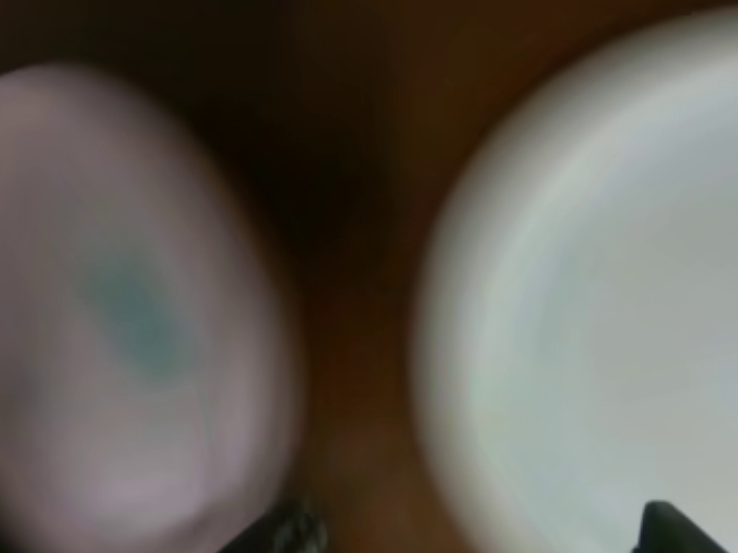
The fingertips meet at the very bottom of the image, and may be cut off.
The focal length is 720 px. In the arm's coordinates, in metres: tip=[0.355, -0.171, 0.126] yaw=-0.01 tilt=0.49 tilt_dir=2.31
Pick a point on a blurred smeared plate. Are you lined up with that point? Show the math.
Blurred smeared plate: at (90, 318)
Where the gripper would land: (623, 354)
Error right in the picture ≈ -0.216 m
Error up in the picture ≈ -0.002 m
Picture right, in the arm's axes = (cos(yaw), sin(yaw)) = (cos(-0.01), sin(-0.01)) = (1.000, -0.010)
Picture up, in the arm's axes = (-sin(yaw), cos(yaw)) = (0.010, 1.000)
Move = error right × picture right + error up × picture up = -0.216 × (1.000, -0.010) + (-0.002) × (0.010, 1.000) = (-0.216, 0.000) m
Goal = tip + move = (0.355, -0.171) + (-0.216, 0.000) = (0.139, -0.171) m
Length of the move = √((-0.216)² + 0.000²) = 0.216 m
Lined up (within 0.02 m)? 0.216 ≥ 0.02, so no
